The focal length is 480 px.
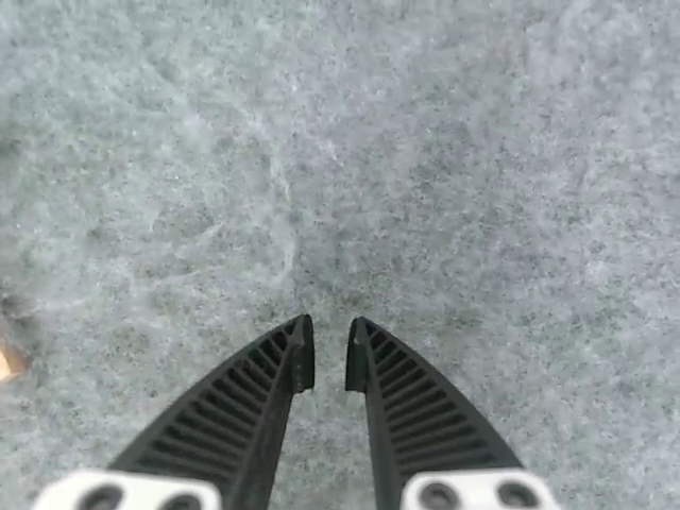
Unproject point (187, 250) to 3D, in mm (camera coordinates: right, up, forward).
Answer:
(-56, 2, 164)

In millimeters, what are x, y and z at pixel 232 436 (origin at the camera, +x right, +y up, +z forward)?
(-22, -33, 89)

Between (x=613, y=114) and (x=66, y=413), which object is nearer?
(x=66, y=413)

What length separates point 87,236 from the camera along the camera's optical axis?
0.164 meters

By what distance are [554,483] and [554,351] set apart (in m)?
0.044

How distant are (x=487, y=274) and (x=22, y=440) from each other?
0.164 metres

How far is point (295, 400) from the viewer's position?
0.523 ft

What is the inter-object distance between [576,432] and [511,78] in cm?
12.9

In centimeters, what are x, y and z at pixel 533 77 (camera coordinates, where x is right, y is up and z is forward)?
(6.8, 6.6, 17.9)

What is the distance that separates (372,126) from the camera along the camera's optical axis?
173mm

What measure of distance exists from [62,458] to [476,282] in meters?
0.149

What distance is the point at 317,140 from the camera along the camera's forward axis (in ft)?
0.561

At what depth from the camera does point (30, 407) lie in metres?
0.156

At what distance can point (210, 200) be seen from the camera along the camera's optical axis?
0.167 meters

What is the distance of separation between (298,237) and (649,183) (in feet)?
0.429

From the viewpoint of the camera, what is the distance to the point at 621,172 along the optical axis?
177mm

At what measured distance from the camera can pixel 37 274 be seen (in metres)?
0.161

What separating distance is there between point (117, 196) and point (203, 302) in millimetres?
48

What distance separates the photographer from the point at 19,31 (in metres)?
0.171
